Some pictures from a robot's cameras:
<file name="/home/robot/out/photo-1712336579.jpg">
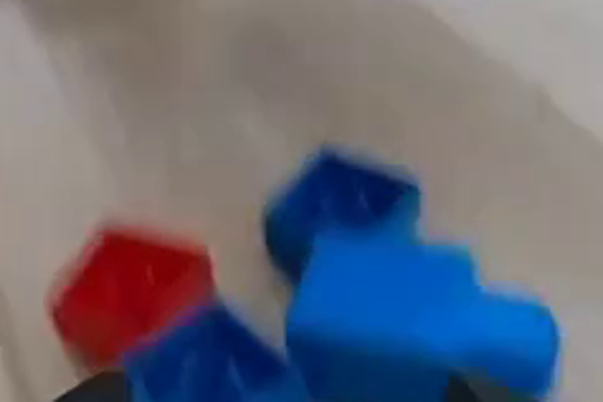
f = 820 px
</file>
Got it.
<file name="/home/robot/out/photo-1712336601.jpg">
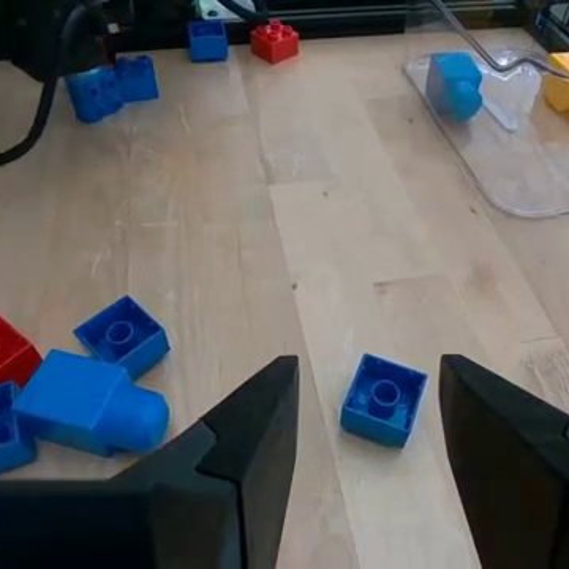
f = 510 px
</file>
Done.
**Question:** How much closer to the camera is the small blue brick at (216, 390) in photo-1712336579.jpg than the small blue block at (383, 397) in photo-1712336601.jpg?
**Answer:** 5.5cm

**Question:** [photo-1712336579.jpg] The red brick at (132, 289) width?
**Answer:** 4.2cm

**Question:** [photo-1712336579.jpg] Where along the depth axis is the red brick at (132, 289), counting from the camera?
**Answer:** 21.2cm

